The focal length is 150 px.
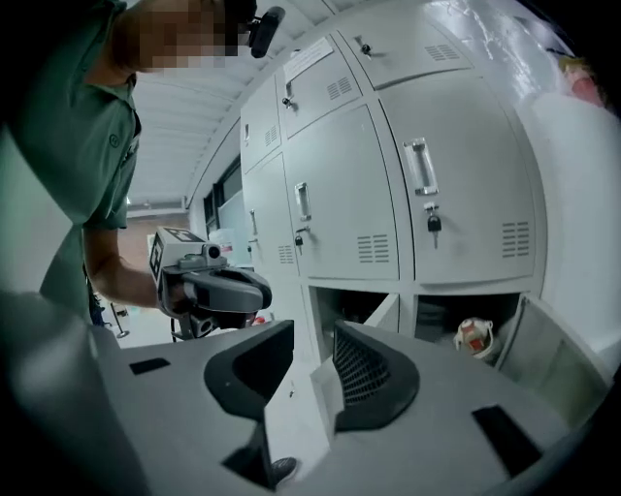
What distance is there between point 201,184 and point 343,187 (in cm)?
372.6

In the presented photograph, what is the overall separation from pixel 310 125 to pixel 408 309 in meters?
0.534

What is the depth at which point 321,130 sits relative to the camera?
1.074ft

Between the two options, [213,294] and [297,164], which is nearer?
[213,294]

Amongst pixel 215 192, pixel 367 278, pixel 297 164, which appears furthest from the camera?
pixel 215 192

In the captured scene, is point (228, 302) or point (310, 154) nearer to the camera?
point (228, 302)

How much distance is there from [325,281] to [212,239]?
1.635 meters

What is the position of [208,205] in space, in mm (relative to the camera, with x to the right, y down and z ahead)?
(-2728, -1147, 3343)

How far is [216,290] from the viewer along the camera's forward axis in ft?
0.423

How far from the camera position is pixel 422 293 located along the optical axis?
25.1 centimetres

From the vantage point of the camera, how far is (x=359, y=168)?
0.290 meters

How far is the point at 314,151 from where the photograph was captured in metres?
0.353

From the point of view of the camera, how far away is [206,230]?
3.396 m

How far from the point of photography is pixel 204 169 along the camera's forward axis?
2.213 m

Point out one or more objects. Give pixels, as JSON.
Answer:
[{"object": "open door", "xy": [323, 397]}]

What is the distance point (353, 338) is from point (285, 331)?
0.142 feet

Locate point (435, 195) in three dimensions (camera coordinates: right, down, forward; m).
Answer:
(0.213, -0.093, 0.199)

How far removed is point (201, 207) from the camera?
3324mm
